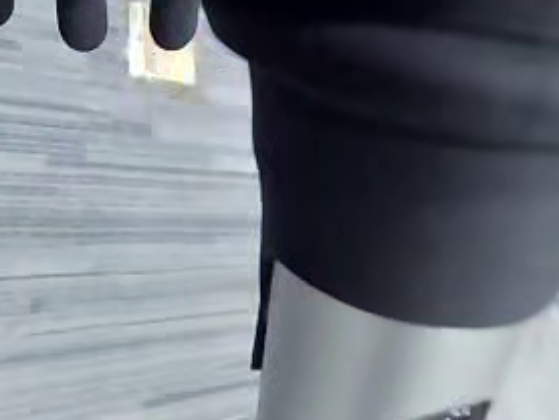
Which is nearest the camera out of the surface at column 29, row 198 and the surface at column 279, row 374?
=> The surface at column 279, row 374, I think.
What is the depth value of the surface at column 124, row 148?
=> Estimated at 68.5 cm.
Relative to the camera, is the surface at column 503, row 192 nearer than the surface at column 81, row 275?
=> Yes
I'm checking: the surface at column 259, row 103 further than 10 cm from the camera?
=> No
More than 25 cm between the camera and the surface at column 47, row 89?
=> Yes
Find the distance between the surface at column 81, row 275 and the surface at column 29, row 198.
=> I'd say 10.2 cm.
